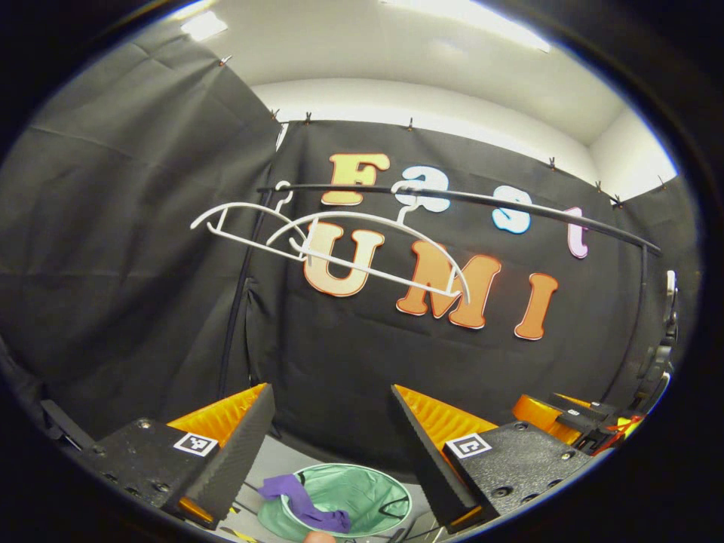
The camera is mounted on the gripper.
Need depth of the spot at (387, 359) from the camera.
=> About 87.4 cm from the camera.
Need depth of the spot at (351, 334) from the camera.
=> About 91.0 cm from the camera.
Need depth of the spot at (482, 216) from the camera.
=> About 84.3 cm from the camera.
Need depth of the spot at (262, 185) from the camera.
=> About 100.6 cm from the camera.
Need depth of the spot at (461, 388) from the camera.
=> About 81.4 cm from the camera.
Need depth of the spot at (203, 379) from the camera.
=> About 75.0 cm from the camera.
